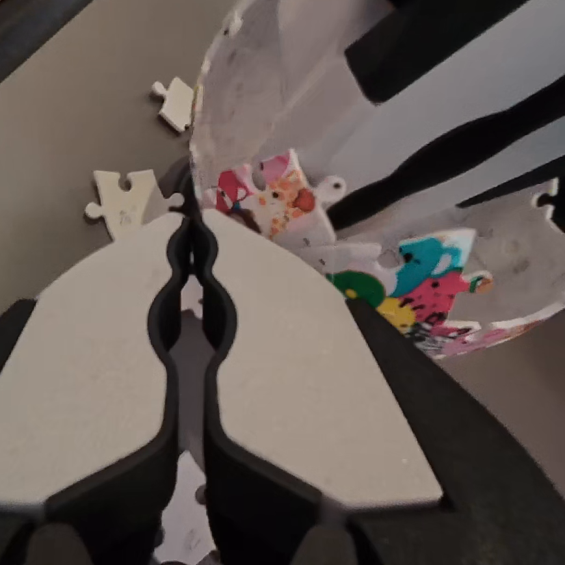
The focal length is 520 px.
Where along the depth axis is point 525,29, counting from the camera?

96 mm.

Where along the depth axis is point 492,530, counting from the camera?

67 mm.

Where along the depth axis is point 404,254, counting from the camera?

118 mm.

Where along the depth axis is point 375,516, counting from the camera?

66 mm.

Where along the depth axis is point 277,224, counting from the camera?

122 mm.

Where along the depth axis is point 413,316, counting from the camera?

131 mm.

